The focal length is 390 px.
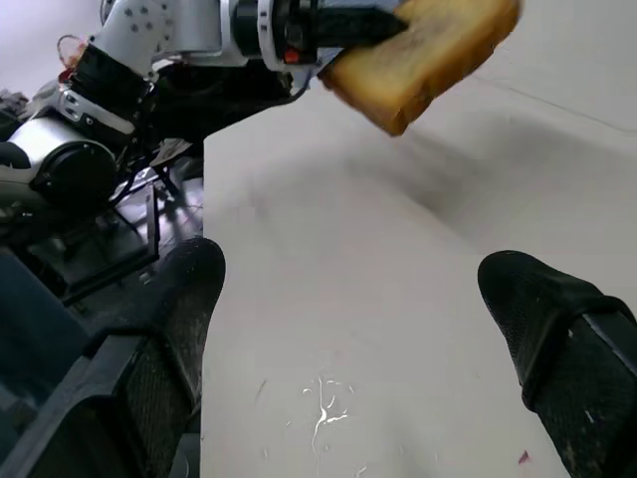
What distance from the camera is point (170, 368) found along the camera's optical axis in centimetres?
7.1

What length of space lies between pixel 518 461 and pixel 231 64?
34.1cm

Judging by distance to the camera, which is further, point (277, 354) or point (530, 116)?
point (530, 116)

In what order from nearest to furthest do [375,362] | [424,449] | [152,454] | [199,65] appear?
[152,454] → [424,449] → [375,362] → [199,65]

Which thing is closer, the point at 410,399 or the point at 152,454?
the point at 152,454

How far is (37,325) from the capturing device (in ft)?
2.914

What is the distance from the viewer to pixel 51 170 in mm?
289

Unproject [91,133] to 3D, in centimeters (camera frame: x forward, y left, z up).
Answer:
(32.5, 18.7, 8.8)

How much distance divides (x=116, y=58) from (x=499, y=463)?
1.225 ft

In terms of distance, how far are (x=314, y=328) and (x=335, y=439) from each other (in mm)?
78

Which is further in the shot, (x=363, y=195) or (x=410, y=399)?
(x=363, y=195)

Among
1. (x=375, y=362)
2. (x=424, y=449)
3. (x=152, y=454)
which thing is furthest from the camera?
(x=375, y=362)

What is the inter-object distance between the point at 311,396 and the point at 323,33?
0.259 m

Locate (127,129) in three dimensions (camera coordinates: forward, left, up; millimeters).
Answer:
(344, 165, 96)

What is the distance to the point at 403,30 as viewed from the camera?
0.292 metres

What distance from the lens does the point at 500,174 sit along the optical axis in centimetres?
32.7

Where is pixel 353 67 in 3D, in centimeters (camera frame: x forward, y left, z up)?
(30.4, -3.0, 13.3)

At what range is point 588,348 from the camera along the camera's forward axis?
0.064 meters

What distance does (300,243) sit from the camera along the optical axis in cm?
35.5

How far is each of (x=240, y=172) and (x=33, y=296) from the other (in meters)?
0.691

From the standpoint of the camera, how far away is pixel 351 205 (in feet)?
1.218

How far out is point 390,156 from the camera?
0.416 metres

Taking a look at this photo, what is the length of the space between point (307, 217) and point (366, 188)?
0.065 meters
